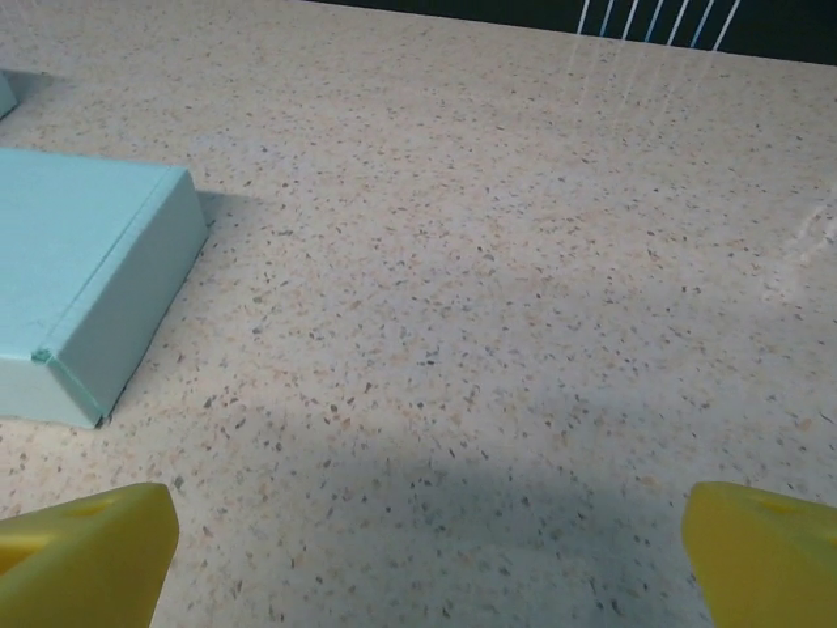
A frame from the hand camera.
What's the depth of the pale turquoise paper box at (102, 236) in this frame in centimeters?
19.0
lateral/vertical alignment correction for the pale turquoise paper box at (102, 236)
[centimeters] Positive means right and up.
[-12.1, +1.6]
